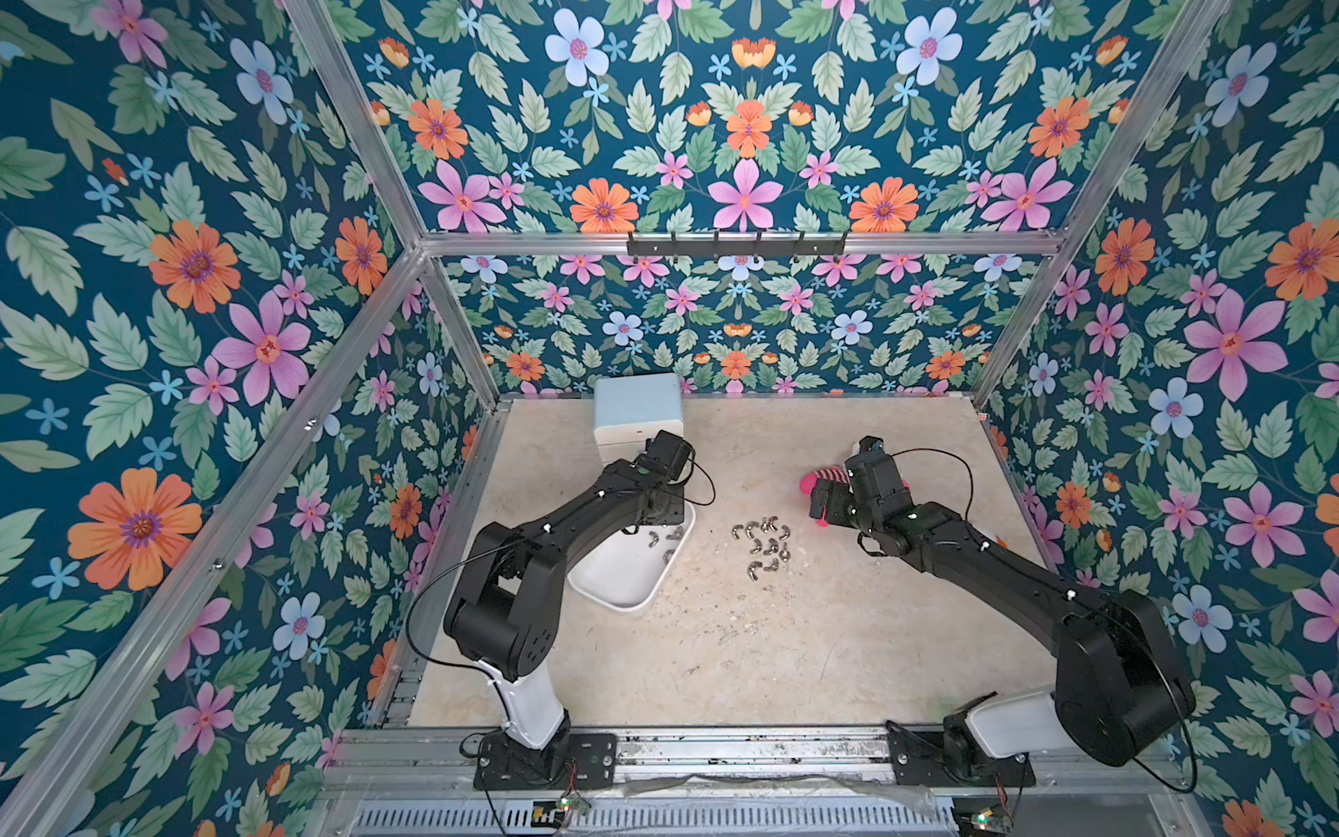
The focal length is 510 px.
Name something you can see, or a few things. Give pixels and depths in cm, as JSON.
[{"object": "black hook rail", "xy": [803, 245], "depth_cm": 93.4}]
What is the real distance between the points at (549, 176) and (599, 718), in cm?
89.2
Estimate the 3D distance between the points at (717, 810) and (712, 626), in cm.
26.0
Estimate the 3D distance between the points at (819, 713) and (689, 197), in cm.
88.3
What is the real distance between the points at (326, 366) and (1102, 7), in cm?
119.3
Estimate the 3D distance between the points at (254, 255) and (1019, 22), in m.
1.063
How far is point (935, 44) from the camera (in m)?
0.726
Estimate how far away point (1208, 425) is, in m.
0.712
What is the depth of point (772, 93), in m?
0.774
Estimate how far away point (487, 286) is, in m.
1.035
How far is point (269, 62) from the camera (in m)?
0.658
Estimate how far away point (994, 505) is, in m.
1.049
